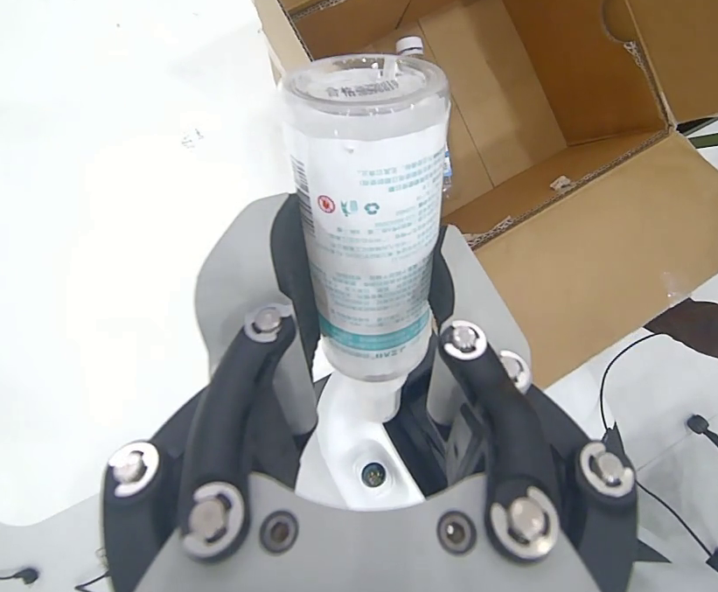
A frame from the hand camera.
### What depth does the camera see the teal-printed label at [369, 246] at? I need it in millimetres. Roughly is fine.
104 millimetres

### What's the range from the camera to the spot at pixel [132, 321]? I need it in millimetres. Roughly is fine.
478 millimetres

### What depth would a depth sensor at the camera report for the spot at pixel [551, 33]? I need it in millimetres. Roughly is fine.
417 millimetres

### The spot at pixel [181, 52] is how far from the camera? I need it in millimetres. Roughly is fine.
422 millimetres

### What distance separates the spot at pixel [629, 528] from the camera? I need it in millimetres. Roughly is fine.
68 millimetres

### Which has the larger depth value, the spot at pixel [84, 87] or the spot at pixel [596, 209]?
The spot at pixel [84, 87]

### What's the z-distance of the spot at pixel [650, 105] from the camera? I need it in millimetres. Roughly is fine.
360 millimetres

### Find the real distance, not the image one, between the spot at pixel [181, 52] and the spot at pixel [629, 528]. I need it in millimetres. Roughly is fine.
520 millimetres

